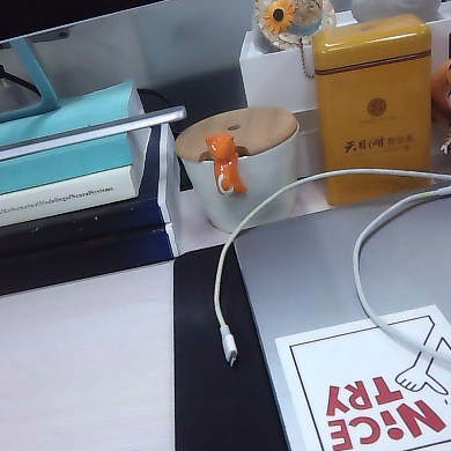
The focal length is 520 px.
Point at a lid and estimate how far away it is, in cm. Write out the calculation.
Location: (258, 130)
Edge pixels: (177, 139), (296, 126)
Span in the image = sqrt((296 - 177)^2 + (139 - 126)^2) = 120 px
Real span: about 10.2 cm
Depth = focal length * real span / span in the image = 520 * 10.2 / 120 = 44.2 cm
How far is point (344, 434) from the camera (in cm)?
24.2
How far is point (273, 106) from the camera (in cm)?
46.8
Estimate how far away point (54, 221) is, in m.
0.444
